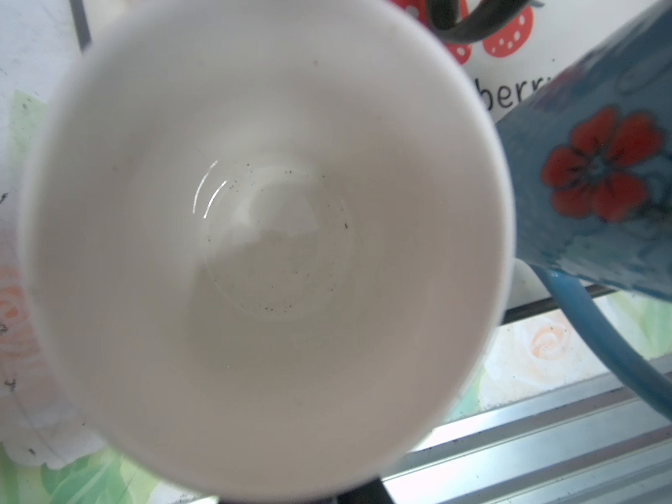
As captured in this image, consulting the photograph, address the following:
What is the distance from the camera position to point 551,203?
0.303ft

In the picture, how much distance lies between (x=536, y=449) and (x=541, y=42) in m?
0.212

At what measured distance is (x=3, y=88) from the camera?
0.353 feet

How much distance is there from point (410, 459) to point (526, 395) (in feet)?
0.241

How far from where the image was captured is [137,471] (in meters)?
0.135

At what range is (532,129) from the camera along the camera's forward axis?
0.100 meters

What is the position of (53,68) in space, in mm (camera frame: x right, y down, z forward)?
(-127, -78, 112)

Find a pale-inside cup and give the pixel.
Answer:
(261, 244)

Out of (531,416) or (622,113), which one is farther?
(531,416)

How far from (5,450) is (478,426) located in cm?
23.3

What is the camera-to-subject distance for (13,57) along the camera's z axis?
108mm

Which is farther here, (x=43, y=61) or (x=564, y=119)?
(x=43, y=61)

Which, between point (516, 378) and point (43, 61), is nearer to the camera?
point (43, 61)

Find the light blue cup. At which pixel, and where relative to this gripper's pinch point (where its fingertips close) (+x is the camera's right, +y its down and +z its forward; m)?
(619,174), offset (0.077, -0.065, -0.022)

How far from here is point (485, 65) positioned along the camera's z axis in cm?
15.7

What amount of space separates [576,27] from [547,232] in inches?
5.71

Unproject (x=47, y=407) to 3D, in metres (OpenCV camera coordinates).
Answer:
(-0.132, 0.067, 0.117)

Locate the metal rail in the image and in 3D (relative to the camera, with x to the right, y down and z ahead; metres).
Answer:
[566,436], at (0.132, 0.099, 0.183)

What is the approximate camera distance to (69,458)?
0.120 metres

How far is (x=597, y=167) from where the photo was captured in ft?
0.255
